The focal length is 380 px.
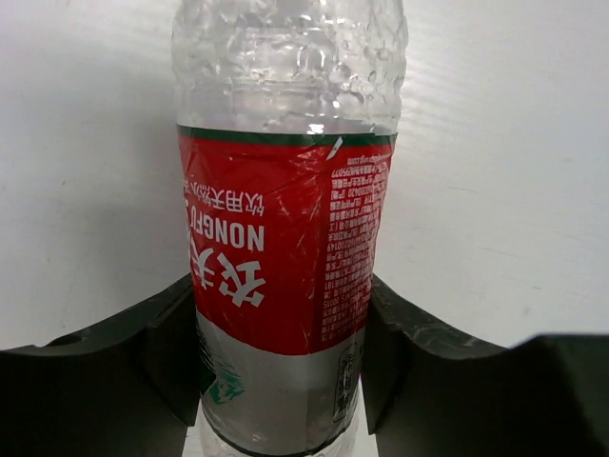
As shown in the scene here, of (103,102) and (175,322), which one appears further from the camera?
(103,102)

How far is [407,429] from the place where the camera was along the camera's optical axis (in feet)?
0.239

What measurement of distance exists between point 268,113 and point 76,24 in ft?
0.307

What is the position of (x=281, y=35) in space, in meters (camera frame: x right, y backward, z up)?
(-0.003, -0.076, 0.040)

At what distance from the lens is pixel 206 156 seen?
8.1 centimetres

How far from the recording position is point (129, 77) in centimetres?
13.1

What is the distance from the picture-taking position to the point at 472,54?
0.480 feet

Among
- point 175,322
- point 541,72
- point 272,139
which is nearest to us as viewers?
point 272,139

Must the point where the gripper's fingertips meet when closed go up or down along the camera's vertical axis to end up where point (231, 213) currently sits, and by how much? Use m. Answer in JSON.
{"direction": "up", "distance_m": 0.021}

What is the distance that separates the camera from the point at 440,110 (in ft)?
0.499

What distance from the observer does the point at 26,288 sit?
5.89 inches

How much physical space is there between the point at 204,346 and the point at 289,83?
71 millimetres

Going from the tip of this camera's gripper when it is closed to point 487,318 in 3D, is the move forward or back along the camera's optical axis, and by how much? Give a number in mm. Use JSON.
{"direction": "forward", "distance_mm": 45}

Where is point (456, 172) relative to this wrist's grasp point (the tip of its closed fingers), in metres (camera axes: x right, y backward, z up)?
(0.075, -0.013, 0.043)

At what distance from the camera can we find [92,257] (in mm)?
150

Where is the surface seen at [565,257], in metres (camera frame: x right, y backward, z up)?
(0.137, -0.189, -0.013)

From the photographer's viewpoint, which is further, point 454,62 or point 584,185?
point 584,185

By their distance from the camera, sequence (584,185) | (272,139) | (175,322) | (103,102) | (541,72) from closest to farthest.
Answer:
(272,139) → (175,322) → (103,102) → (541,72) → (584,185)

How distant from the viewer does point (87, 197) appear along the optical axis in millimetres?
142

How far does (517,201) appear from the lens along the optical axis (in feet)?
0.567

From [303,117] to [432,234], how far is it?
116 millimetres

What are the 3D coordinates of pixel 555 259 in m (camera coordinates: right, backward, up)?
(0.131, -0.188, -0.014)

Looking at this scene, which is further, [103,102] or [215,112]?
[103,102]

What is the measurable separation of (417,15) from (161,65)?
0.314 feet

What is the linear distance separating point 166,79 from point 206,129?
6.8cm

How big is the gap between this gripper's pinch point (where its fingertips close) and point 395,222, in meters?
0.056

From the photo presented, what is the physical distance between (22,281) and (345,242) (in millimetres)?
137
